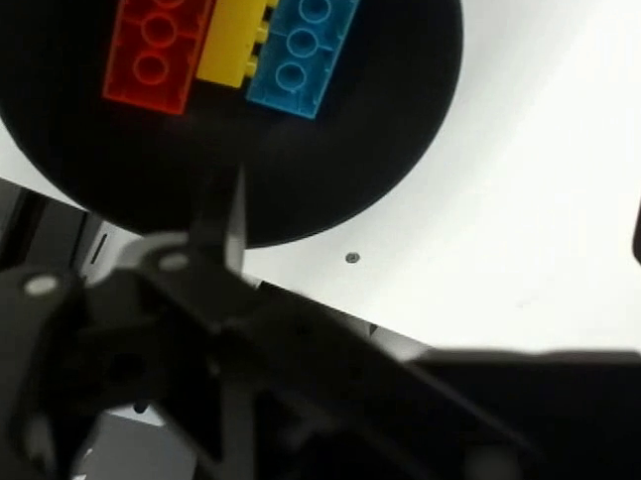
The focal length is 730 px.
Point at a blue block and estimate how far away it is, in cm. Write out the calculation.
Position in the image: (312, 18)
Endpoints: (269, 24), (340, 48)
Apparent size = sqrt((340 - 269)^2 + (48 - 24)^2) = 75 px
Real size: about 3.1 cm
Distance from the camera = focal length * real size / apparent size = 730 * 3.1 / 75 = 30.2 cm
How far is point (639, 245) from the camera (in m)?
0.162
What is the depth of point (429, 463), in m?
0.068
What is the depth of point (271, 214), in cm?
30.9
